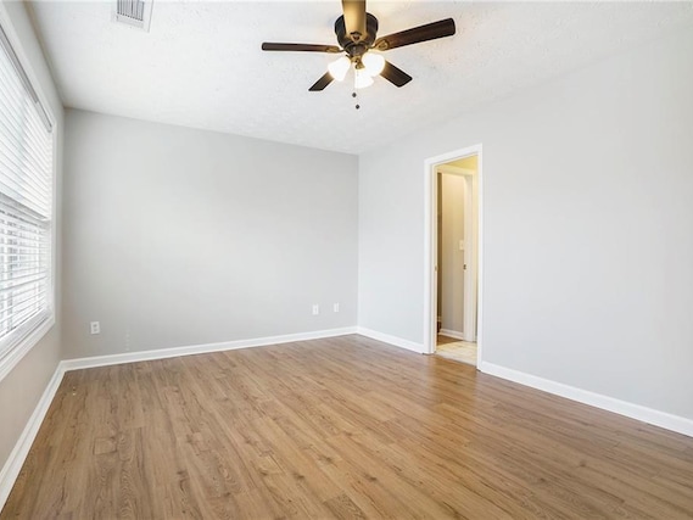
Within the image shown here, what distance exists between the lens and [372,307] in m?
5.04

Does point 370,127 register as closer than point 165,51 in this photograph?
No

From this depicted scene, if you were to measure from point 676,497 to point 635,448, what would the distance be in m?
0.44

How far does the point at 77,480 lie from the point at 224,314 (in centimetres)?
253

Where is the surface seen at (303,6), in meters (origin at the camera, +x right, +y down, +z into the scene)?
(-0.24, -1.41, 2.11)

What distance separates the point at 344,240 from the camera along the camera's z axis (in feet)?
17.0

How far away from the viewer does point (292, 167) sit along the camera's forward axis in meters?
4.76

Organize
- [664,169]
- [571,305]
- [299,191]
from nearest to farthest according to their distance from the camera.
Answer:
[664,169] < [571,305] < [299,191]

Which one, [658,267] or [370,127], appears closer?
[658,267]

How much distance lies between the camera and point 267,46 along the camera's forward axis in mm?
2184

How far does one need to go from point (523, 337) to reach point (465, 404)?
34.2 inches

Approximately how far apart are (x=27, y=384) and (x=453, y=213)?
15.3 feet

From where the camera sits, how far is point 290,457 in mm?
2068

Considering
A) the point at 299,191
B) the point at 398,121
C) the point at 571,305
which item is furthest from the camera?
the point at 299,191

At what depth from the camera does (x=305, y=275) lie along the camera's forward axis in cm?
487

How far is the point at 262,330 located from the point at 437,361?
81.4 inches

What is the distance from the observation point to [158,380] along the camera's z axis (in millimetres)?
3286

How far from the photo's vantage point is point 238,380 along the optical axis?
10.8ft

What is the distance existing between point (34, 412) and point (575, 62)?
4328 millimetres

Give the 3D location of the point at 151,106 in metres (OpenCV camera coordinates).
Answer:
(-1.81, -1.42, 3.52)

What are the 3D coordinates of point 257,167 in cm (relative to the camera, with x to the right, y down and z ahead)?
(-106, -110, 452)

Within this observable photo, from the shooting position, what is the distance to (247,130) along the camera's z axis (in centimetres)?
421

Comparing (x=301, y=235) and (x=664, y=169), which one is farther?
(x=301, y=235)
